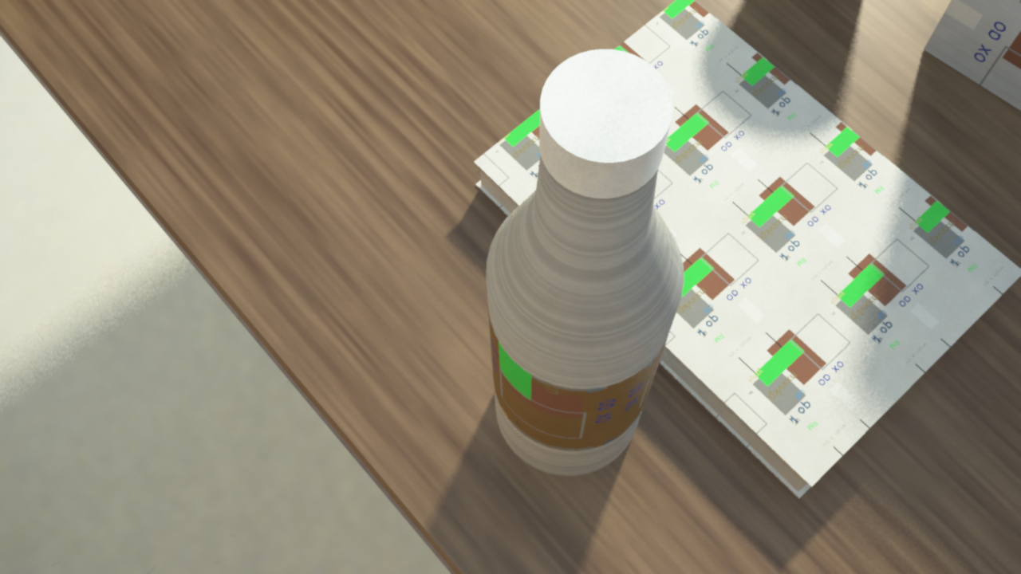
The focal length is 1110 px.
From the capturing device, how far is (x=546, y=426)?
39.1 centimetres

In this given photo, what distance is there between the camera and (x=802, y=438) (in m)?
0.434

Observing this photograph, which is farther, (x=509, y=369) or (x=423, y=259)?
(x=423, y=259)

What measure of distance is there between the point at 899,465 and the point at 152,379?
881 mm

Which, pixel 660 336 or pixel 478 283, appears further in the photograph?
pixel 478 283

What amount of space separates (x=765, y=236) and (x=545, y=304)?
188 mm

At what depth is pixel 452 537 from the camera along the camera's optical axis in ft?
1.449

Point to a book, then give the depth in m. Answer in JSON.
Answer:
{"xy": [786, 251], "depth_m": 0.466}

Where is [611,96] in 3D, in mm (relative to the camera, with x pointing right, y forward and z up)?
(23, 251, 43)

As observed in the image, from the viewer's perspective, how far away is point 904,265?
0.463m

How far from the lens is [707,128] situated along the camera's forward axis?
1.607 feet

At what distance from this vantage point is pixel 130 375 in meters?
1.157

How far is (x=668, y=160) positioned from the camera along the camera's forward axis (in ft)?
1.587

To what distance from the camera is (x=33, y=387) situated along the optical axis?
115.3cm

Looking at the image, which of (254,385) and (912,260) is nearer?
(912,260)

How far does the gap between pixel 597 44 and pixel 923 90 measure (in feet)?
0.508

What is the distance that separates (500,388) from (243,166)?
187 mm

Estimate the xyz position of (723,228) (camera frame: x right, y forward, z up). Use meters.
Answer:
(0.091, 0.471, 0.025)
